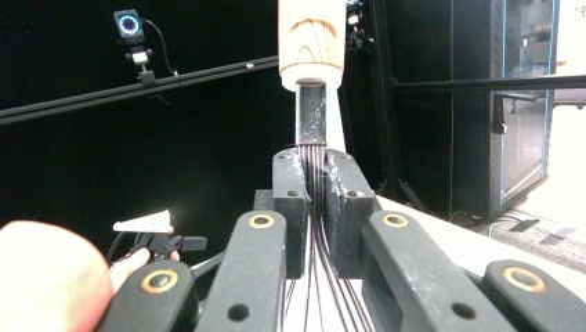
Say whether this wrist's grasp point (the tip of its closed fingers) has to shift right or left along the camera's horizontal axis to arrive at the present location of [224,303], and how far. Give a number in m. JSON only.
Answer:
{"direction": "left", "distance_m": 0.020}

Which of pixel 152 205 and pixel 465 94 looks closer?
pixel 152 205

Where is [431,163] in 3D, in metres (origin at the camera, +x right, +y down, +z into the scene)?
(0.732, -0.009, 1.572)

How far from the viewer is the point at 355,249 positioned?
3.16 inches

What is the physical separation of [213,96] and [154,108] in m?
0.220

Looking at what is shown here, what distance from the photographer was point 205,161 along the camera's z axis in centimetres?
119.8

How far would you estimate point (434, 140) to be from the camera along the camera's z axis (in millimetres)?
1512

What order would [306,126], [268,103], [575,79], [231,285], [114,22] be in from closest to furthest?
1. [231,285]
2. [306,126]
3. [575,79]
4. [114,22]
5. [268,103]

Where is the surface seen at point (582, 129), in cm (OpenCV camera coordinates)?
(246.5, -30.8, 253.8)

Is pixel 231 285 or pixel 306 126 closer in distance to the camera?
pixel 231 285

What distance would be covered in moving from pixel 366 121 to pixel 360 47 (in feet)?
1.199

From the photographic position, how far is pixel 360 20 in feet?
4.546

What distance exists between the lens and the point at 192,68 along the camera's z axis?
112.3 centimetres

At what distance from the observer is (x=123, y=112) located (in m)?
1.019

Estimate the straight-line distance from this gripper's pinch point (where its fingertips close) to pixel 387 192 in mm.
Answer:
1664

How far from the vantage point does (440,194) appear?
1600 mm

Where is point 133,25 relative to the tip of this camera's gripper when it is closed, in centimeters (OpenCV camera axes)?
(-51.2, -45.0, 83.2)

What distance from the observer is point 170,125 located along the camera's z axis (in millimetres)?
1106

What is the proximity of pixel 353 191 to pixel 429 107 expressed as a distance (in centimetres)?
156.1

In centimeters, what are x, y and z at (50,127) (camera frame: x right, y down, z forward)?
(-74.9, -11.6, 92.2)

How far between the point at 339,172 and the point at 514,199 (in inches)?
81.43

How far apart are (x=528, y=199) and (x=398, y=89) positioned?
1.076 m

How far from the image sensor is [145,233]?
44.7 cm

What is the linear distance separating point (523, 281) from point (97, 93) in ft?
3.728

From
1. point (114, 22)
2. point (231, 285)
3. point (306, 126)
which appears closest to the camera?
point (231, 285)

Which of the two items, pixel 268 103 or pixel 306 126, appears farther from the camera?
pixel 268 103

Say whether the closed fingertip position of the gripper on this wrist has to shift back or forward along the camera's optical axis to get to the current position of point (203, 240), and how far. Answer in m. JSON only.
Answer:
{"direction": "forward", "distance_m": 0.459}
